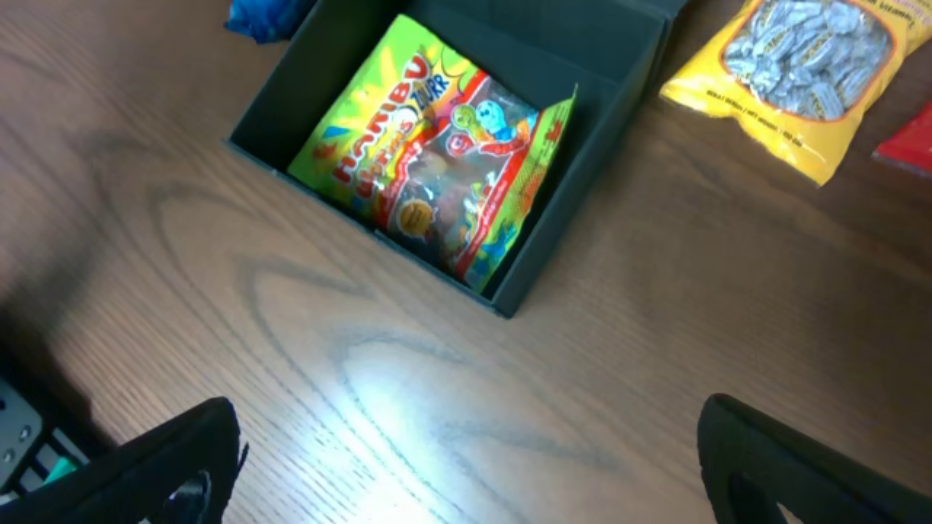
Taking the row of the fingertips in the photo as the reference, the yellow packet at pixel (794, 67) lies above it.
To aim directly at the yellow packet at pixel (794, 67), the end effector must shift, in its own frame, up.
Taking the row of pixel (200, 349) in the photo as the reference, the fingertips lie below it.
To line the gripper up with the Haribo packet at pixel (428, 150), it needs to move 2.4cm to the left.
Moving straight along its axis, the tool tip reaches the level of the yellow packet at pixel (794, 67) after 23.3cm.
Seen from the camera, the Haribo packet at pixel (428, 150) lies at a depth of 31.9cm.
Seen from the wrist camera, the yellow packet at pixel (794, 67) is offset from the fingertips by 19.8cm to the right.
